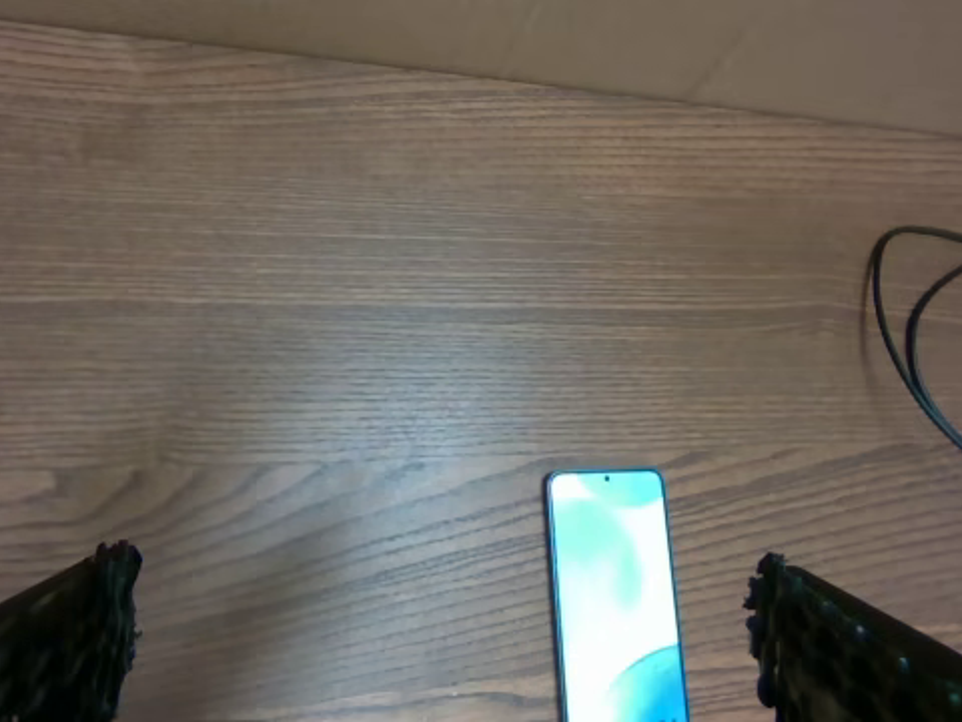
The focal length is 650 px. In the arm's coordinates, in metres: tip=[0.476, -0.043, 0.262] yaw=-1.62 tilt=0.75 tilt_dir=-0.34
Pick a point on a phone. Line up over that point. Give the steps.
Phone: pixel (620, 662)
Going straight down, the gripper lands at: (315, 550)
Gap right in the picture ≈ 0.171 m
Gap up in the picture ≈ -0.061 m
Picture right, in the arm's axes = (cos(yaw), sin(yaw)) = (cos(-1.62), sin(-1.62)) = (-0.049, -0.999)
Picture up, in the arm's axes = (-sin(yaw), cos(yaw)) = (0.999, -0.049)
Move = gap right · picture right + gap up · picture up = 0.171 · (-0.049, -0.999) + (-0.061) · (0.999, -0.049) = (-0.069, -0.168) m
New position = tip + move = (0.476, -0.043) + (-0.069, -0.168) = (0.407, -0.211) m
Distance to move = √((-0.069)² + (-0.168)²) = 0.182 m
Lined up already (within 0.02 m)? 0.182 ≥ 0.02, so no
